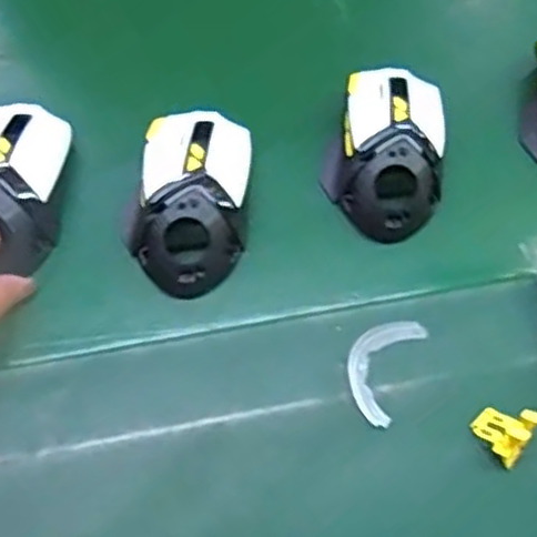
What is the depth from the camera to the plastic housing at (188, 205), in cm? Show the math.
Edge pixels: (200, 110), (181, 299)
Physical size across the line of sight ≈ 11.4 cm
Apparent size = √((200 - 181)² + (299 - 110)²) = 190 px
Focal length ≈ 780 px
Distance from the camera = focal length × physical size / apparent size = 780 × 11.4 / 190 = 46.8 cm
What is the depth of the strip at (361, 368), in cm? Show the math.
Edge pixels: (416, 321), (371, 425)
Physical size across the line of sight ≈ 6.4 cm
Apparent size = √((416 - 371)² + (425 - 321)²) = 113 px
Distance from the camera = focal length × physical size / apparent size = 780 × 6.4 / 113 = 44.2 cm
